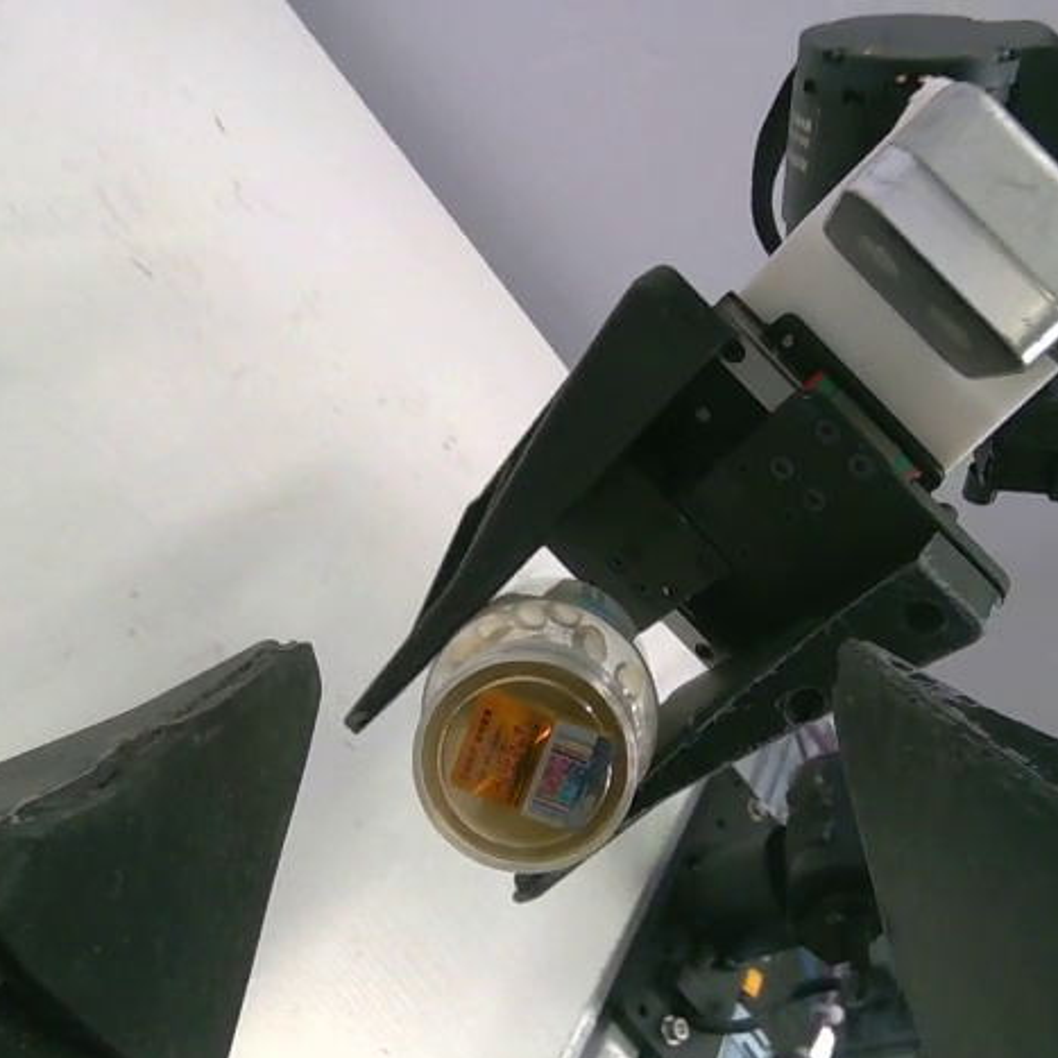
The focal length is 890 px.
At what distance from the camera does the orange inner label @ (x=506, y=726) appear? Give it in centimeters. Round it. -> 16 cm
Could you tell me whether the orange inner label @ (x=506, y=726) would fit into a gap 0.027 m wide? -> yes
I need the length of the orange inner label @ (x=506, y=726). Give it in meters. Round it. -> 0.02 m
